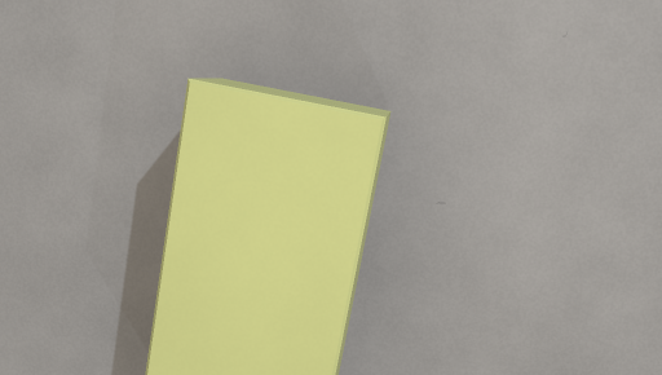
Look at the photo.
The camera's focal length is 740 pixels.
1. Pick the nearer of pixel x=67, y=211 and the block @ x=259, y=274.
Pixel x=67, y=211 and the block @ x=259, y=274 differ in depth, and the closer of them is the block @ x=259, y=274.
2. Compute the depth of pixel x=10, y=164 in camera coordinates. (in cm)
The camera is separated from pixel x=10, y=164 by 19.9 centimeters.
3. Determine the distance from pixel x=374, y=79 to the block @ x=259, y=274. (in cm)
The distance of pixel x=374, y=79 from the block @ x=259, y=274 is about 5.7 centimeters.
